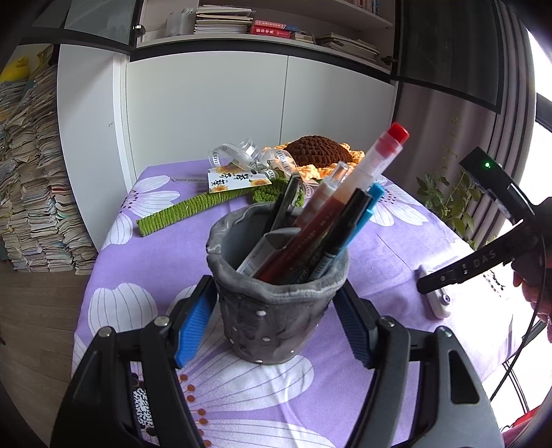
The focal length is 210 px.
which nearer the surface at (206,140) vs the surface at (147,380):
the surface at (147,380)
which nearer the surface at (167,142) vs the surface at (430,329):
the surface at (430,329)
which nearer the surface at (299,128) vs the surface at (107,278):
the surface at (107,278)
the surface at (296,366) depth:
13.7 cm
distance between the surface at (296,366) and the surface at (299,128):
73.9 cm
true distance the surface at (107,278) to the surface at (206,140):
57.1 cm
